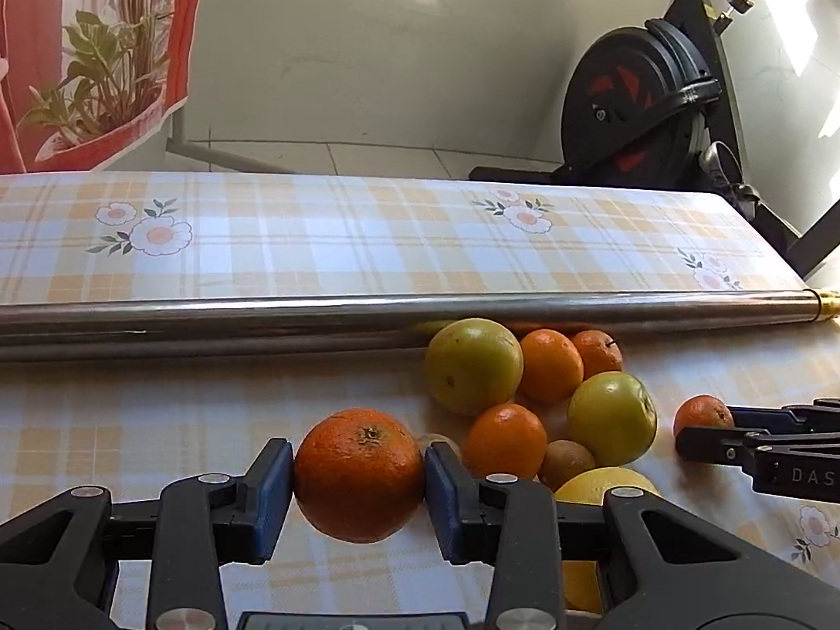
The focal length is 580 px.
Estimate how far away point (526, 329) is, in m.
0.308
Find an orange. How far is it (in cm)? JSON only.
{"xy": [359, 479], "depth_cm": 13.6}
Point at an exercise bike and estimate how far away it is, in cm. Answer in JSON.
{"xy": [651, 113], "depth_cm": 105.4}
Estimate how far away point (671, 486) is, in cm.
26.8
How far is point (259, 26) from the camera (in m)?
1.179
